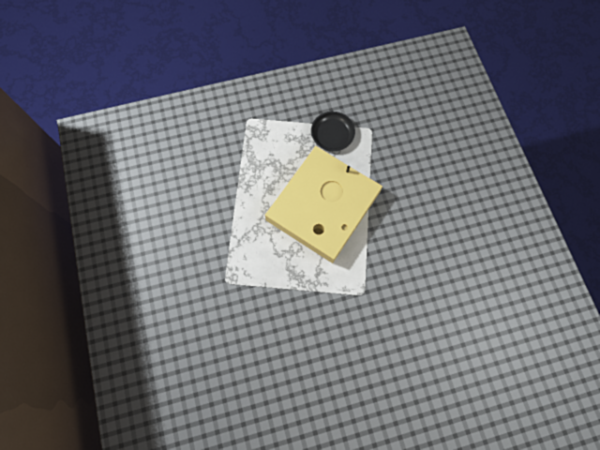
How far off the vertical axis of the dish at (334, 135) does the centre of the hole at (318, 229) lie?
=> 212 mm.
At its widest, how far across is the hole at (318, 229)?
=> 21 mm.
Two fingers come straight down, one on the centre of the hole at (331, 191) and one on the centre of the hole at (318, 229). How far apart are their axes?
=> 78 mm.
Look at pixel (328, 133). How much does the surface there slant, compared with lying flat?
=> 0°.
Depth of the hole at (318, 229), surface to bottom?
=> 26 mm.
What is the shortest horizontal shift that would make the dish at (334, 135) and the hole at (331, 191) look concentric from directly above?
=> 136 mm.
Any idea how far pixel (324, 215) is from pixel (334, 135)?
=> 182 mm.
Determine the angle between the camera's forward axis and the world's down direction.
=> 18°.
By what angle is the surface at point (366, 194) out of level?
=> 0°.
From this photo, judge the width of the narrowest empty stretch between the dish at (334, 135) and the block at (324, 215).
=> 11 mm.
